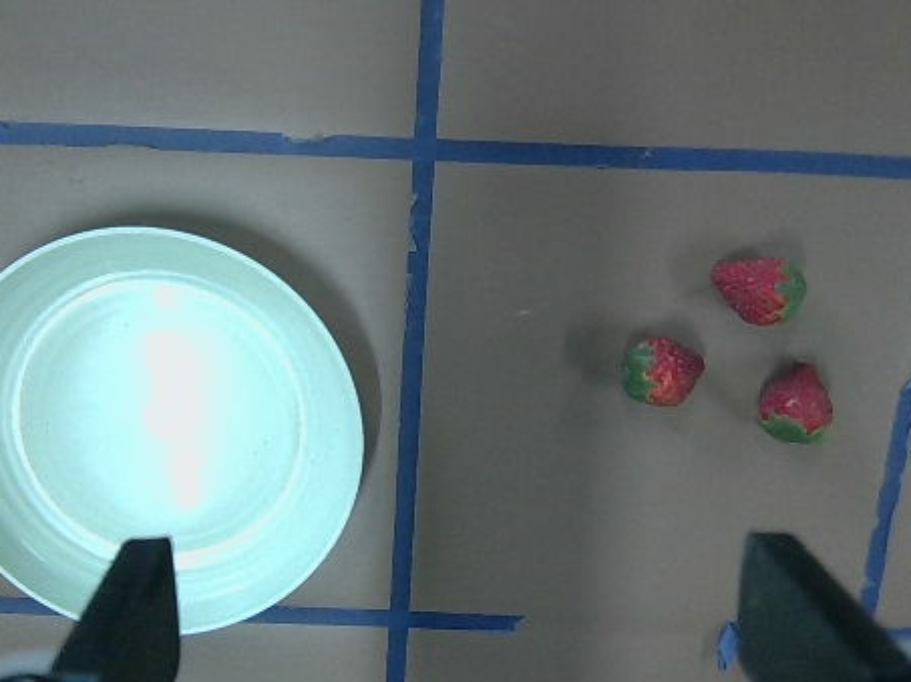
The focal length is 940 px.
**Question:** Question for the scene: gripper goes 60 cm ahead in its facing direction — is the plate seen at (137,383) still beyond it?
A) No B) Yes
**Answer:** A) No

**Question:** Give the depth of the strawberry seen at (660,369) relative to the camera.
A) 87.5 cm B) 41.9 cm
**Answer:** B) 41.9 cm

**Question:** In the left-right direction, how far is the strawberry seen at (660,369) from the fingers?
A) 10.4 cm left B) 10.4 cm right
**Answer:** B) 10.4 cm right

